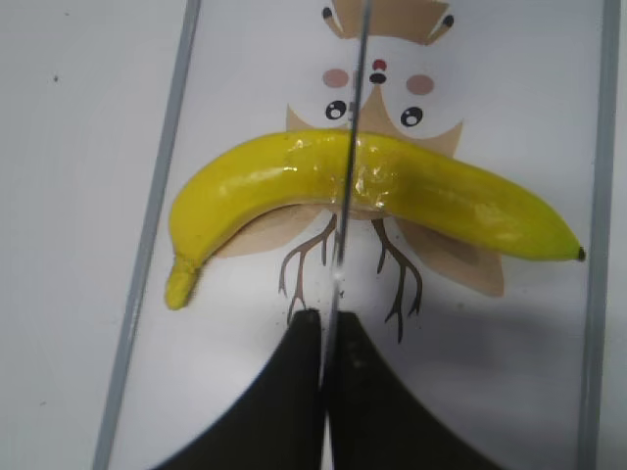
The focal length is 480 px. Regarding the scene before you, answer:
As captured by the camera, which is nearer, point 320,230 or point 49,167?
point 320,230

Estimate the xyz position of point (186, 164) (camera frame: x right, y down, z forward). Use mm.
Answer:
(-66, -28, 243)

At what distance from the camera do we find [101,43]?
25.7 cm

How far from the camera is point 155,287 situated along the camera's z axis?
23.8 centimetres

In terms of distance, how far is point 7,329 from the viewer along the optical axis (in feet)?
0.81

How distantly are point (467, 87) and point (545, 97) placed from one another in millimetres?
36

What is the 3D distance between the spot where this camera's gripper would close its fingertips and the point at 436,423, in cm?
4.9

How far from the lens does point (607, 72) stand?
9.02 inches

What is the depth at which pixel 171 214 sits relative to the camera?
0.21 m

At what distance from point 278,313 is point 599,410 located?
148 mm

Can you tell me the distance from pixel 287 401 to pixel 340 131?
155 millimetres

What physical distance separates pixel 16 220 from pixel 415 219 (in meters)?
0.20

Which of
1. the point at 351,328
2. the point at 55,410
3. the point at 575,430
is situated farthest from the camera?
the point at 55,410

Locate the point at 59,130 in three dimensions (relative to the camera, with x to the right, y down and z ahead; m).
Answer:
(-0.135, -0.048, 0.255)

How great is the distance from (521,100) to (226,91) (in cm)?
14.4

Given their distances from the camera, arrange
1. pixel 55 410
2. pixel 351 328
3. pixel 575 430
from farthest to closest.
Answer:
pixel 55 410, pixel 575 430, pixel 351 328

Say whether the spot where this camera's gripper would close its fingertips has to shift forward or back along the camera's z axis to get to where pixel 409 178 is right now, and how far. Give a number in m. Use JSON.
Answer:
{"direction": "forward", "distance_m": 0.082}

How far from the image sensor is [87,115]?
0.25m

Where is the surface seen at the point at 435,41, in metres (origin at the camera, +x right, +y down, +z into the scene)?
(0.058, -0.088, 0.238)

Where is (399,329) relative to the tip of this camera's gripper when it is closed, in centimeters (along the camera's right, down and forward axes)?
(3.6, 1.8, 10.3)

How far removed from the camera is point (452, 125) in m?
0.23

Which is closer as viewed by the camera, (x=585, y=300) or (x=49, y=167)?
(x=585, y=300)

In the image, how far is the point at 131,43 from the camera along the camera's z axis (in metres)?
0.25

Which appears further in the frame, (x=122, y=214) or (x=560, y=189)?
(x=122, y=214)

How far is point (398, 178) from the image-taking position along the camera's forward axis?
0.20 m

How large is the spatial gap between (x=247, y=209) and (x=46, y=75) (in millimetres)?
147

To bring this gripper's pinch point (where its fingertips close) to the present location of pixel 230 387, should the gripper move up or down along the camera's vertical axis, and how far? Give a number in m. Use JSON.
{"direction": "down", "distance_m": 0.046}
